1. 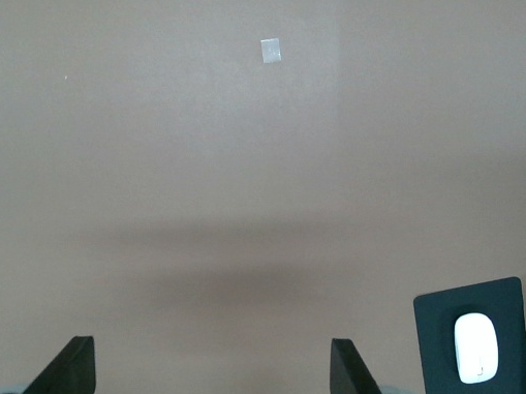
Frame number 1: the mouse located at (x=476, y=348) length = 4.2 in.
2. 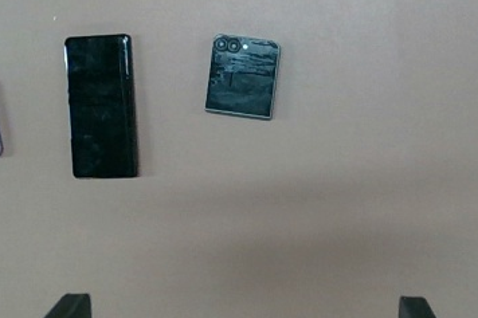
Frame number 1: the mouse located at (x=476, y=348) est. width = 2.4 in.
